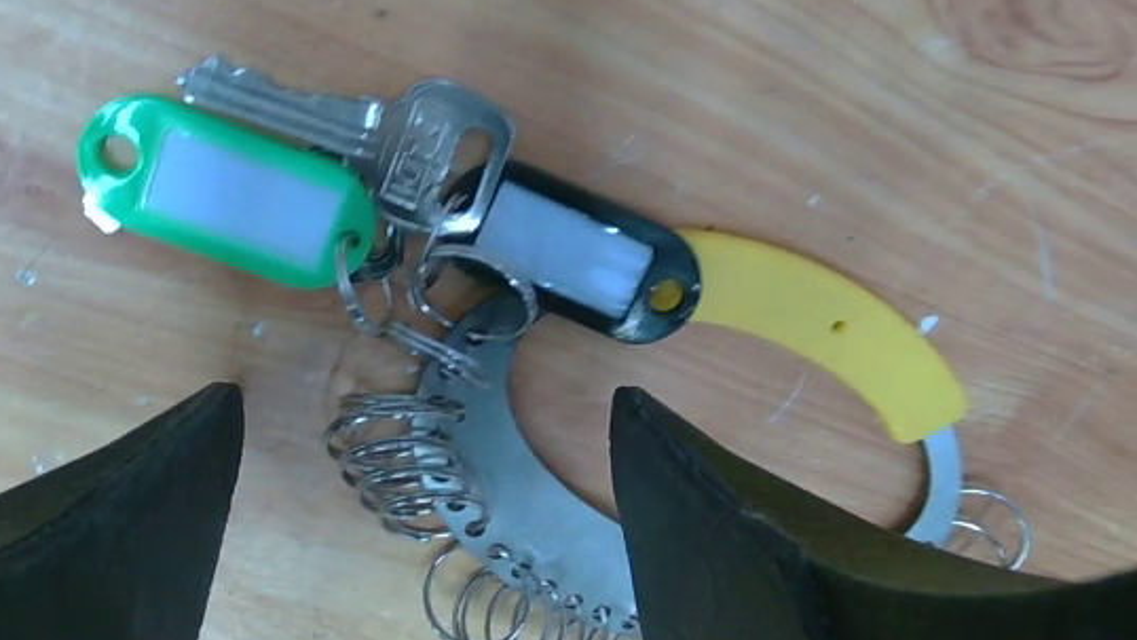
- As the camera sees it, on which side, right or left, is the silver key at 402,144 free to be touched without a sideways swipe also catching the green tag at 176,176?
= right
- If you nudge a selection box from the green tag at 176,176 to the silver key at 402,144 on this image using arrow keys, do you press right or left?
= right
